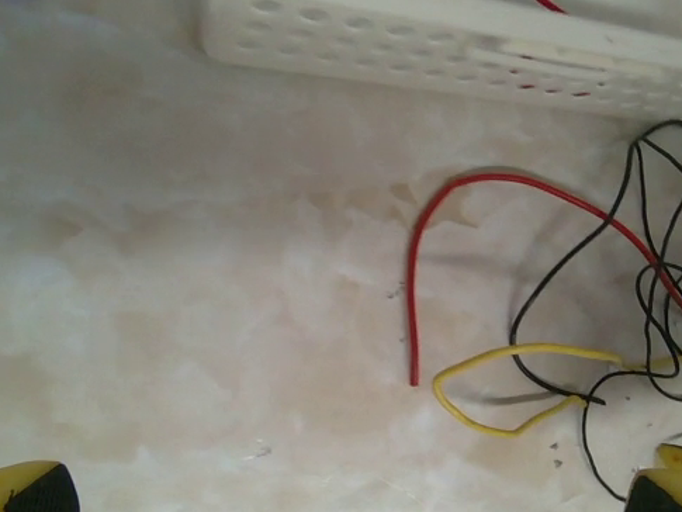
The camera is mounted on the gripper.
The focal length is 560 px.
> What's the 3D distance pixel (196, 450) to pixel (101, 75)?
5.5 inches
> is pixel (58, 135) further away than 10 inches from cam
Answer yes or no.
No
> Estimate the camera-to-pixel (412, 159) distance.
9.6 inches
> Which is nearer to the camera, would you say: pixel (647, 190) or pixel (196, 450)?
Pixel (196, 450)
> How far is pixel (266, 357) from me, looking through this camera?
8.4 inches
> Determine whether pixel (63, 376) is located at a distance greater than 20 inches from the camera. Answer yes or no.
No
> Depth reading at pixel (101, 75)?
8.0 inches
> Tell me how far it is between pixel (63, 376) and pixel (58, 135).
3.3 inches
